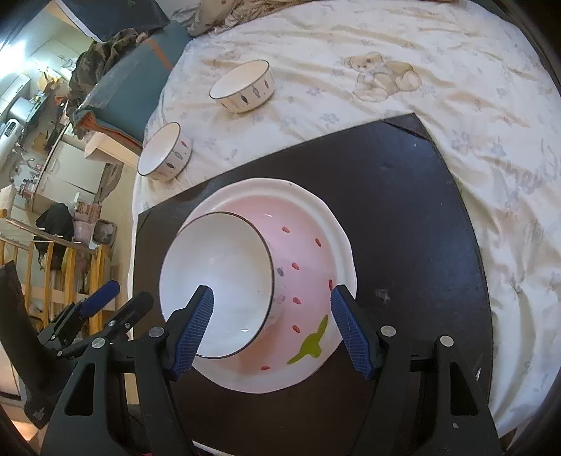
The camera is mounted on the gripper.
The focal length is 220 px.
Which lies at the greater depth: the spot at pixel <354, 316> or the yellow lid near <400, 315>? not in the image
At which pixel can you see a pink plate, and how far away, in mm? <315, 281>, 172 mm
